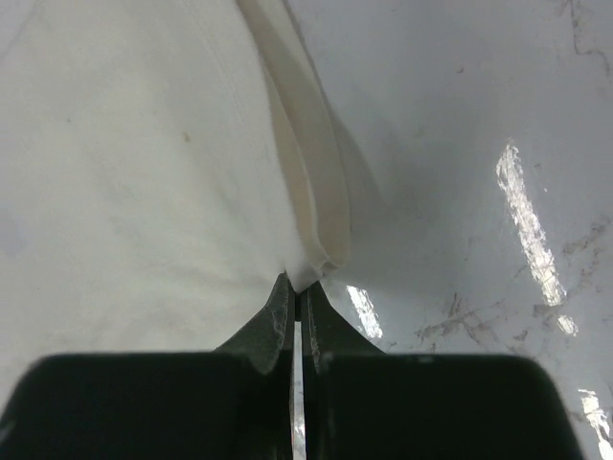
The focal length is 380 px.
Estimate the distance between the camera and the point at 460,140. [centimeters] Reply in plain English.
The photo places the point at 460,140 at a depth of 12.3 centimetres.

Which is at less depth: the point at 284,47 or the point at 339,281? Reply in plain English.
From the camera's viewpoint, the closer of the point at 284,47 and the point at 339,281 is the point at 284,47.

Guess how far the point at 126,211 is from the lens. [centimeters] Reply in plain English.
The point at 126,211 sits 18.6 centimetres from the camera.

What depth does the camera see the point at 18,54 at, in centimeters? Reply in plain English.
Relative to the camera, the point at 18,54 sits at a depth of 17.9 centimetres.

